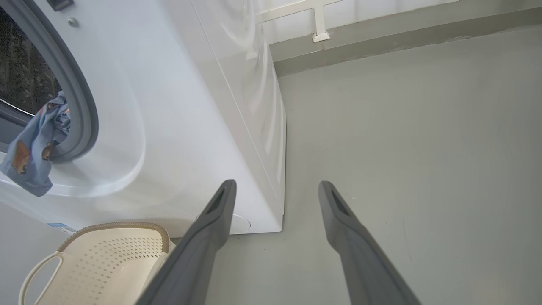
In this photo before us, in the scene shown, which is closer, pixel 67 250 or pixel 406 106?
pixel 67 250

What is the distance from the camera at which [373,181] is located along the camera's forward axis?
0.455 meters

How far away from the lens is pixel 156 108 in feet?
0.692

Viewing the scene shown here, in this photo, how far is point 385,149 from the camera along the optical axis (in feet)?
1.643

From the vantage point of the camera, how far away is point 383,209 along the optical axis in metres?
0.408

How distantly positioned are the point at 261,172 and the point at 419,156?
37.4 centimetres

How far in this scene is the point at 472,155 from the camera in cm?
42.7

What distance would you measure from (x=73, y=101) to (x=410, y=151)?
612 mm

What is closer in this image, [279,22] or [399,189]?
[399,189]

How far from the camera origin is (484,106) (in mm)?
499

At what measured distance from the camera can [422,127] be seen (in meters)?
0.513

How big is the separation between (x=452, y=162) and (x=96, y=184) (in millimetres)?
704

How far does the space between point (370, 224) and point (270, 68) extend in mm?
405

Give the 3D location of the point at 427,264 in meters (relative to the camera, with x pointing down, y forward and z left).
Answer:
(0.188, 0.328, -0.254)

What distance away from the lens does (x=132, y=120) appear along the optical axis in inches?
9.52

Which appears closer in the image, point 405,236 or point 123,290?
point 405,236

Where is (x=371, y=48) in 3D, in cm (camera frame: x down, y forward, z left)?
(-38.9, 78.1, -37.7)
